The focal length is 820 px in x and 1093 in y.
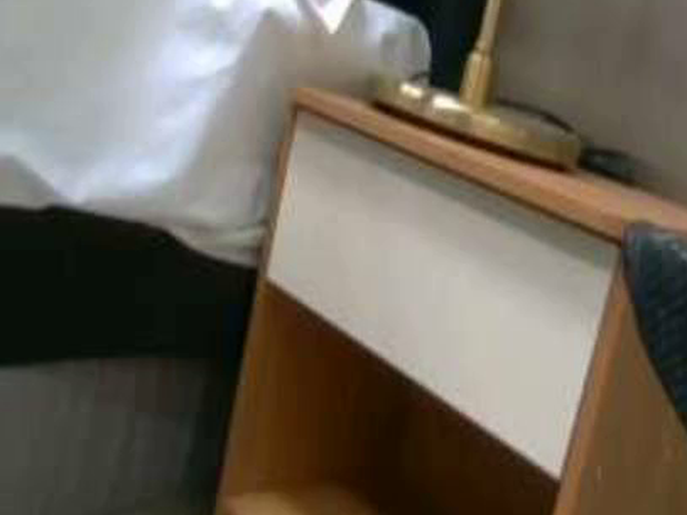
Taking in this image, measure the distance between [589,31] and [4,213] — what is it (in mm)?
639

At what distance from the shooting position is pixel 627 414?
26.03 inches

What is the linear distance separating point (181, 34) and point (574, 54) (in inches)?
17.77

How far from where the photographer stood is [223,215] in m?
0.825

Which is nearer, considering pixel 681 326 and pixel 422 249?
pixel 681 326

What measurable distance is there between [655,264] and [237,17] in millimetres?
703

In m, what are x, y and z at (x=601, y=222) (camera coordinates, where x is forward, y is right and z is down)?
(0.609, 0.177, -0.019)

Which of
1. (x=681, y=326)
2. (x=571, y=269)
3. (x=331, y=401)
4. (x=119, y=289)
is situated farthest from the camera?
(x=331, y=401)

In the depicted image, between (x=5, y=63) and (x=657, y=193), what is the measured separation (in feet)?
2.121

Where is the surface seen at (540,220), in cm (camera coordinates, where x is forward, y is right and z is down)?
(64.9, 14.5, -2.1)

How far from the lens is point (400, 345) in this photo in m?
0.738

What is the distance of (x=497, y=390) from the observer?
2.201 ft

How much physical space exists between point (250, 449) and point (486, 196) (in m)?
0.383

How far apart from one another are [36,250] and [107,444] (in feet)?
0.708

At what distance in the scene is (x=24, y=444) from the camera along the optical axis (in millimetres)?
794

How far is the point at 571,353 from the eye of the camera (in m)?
0.631

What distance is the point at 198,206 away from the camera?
0.797m

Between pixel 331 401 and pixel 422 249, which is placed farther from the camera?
pixel 331 401

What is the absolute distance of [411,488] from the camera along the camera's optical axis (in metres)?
1.072

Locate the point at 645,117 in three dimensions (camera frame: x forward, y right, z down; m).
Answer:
(0.902, 0.306, -0.108)

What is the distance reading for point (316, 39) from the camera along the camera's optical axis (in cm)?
84.6

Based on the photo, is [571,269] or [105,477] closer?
[571,269]

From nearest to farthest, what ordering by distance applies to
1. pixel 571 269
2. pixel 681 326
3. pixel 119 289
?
pixel 681 326, pixel 571 269, pixel 119 289
